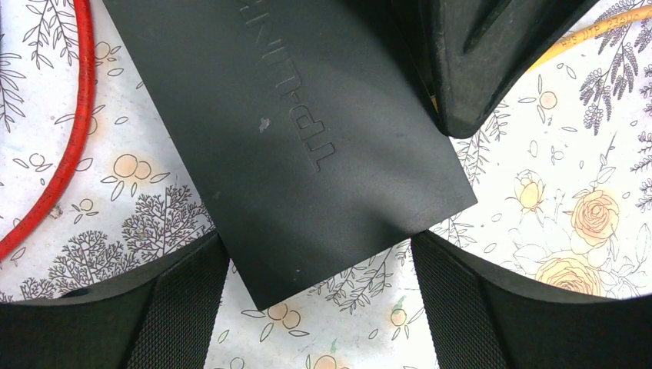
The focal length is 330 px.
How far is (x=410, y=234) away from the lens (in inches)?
5.23

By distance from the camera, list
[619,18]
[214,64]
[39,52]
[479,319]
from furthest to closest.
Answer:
1. [619,18]
2. [39,52]
3. [214,64]
4. [479,319]

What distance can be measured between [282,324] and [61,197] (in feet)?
0.38

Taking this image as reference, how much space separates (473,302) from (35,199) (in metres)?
0.18

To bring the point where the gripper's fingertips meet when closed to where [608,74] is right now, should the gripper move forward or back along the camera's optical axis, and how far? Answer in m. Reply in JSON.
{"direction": "forward", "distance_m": 0.019}

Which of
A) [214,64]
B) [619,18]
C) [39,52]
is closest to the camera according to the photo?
[214,64]

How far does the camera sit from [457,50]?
112 mm

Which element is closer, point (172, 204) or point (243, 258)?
point (243, 258)

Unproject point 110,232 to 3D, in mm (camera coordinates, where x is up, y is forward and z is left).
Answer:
(-20, 148, 98)

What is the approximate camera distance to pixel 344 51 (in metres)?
0.13

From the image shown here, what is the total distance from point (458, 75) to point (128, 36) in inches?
4.80

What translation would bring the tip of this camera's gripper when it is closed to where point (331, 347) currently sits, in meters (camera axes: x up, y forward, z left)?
(-0.058, 0.009, -0.004)

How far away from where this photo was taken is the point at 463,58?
113 millimetres

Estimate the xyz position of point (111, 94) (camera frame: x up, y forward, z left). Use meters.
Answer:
(0.042, 0.147, 0.097)

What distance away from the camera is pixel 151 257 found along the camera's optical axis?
0.492 ft

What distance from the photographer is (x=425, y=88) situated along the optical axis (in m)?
0.13

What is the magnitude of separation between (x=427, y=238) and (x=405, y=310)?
5.1cm

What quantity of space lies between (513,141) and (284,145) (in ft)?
0.38

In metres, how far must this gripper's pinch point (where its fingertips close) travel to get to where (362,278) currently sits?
0.03

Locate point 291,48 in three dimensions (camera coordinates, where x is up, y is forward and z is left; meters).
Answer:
(0.053, 0.125, 0.014)

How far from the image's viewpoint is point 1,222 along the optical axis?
144 mm

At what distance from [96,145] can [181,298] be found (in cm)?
9.5

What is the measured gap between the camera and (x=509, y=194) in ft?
0.54

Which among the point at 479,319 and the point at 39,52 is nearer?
the point at 479,319

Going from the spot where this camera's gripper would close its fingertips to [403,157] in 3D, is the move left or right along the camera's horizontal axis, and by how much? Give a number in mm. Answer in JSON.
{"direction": "right", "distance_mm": 32}

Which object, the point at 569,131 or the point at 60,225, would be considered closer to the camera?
the point at 60,225

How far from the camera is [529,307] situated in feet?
0.21
